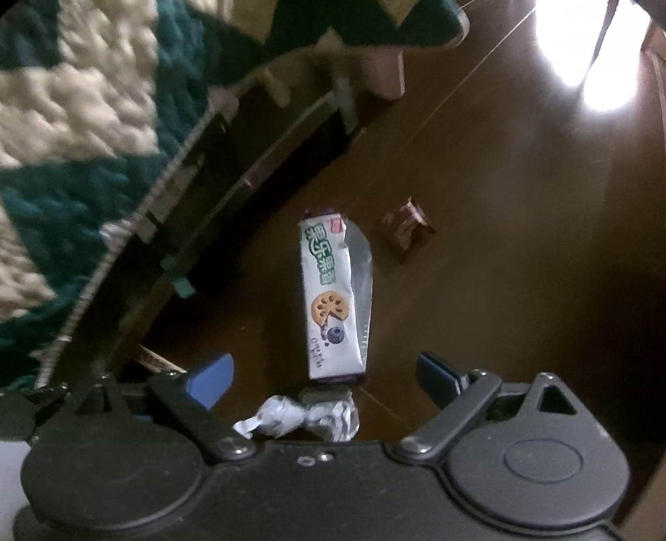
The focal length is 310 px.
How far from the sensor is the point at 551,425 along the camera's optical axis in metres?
0.055

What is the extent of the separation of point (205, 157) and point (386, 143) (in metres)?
0.234

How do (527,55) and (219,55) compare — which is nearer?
(219,55)

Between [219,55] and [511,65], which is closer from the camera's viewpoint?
[219,55]

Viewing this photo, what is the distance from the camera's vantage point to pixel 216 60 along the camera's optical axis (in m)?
0.180

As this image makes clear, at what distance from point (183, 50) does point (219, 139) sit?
16.5 centimetres

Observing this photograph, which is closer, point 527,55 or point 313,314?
point 313,314

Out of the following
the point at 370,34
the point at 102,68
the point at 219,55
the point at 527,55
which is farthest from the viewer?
the point at 527,55

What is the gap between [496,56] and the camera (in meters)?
0.391

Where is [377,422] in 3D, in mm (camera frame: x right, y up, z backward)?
(56, -144, -308)

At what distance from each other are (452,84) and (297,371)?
1.584ft

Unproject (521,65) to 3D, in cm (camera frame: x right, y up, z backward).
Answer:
(36.1, 40.7, -37.6)

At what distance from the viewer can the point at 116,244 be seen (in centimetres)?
20.4

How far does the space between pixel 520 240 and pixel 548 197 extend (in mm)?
85

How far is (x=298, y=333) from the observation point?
1.149 feet

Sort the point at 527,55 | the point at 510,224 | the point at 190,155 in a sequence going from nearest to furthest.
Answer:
the point at 190,155
the point at 510,224
the point at 527,55

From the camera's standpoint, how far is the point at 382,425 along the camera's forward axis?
0.306 metres

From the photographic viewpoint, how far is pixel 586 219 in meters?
0.298

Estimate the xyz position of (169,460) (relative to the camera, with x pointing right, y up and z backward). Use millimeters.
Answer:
(-31, -34, -49)

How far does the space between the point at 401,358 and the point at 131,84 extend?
33.5 centimetres

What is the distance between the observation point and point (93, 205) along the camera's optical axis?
0.536ft

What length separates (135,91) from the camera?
0.137 m

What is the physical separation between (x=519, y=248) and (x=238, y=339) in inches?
13.90
